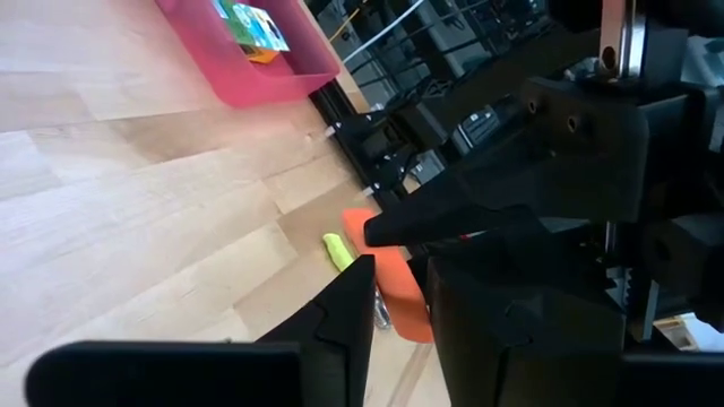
Am I right that the spot at pixel x=117, y=201 is closer to the camera than the spot at pixel x=584, y=195, or not? Return a boolean.
=> false
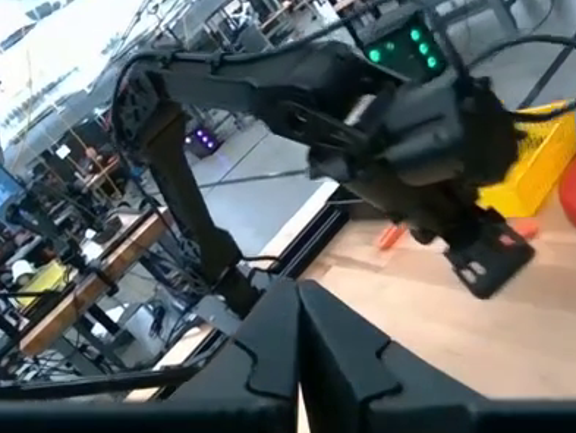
Am I right that the spot at pixel x=506, y=84 is closer to the camera than the spot at pixel x=135, y=25, or not? Return a boolean.
=> true
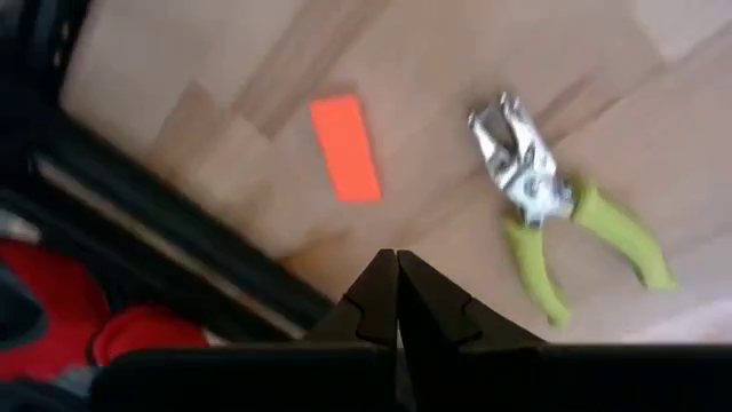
Am I right that the spot at pixel x=34, y=313 is closer to the camera than the spot at pixel x=516, y=102, or not? Return a boolean.
=> false
